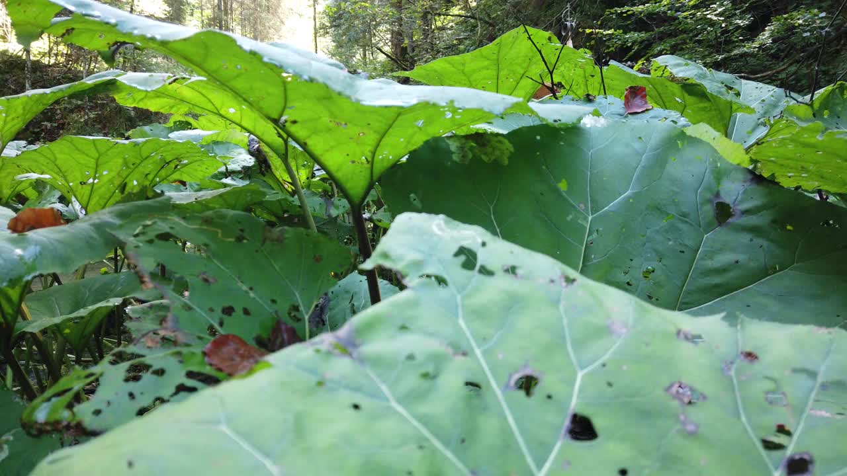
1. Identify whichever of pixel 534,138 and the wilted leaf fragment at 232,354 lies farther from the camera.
pixel 534,138
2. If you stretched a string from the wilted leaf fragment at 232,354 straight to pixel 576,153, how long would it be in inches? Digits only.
17.3
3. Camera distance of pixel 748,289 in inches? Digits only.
21.5
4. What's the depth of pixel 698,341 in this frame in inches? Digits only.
14.2
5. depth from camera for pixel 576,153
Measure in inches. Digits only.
23.6
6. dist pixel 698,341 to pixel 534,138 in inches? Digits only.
12.4
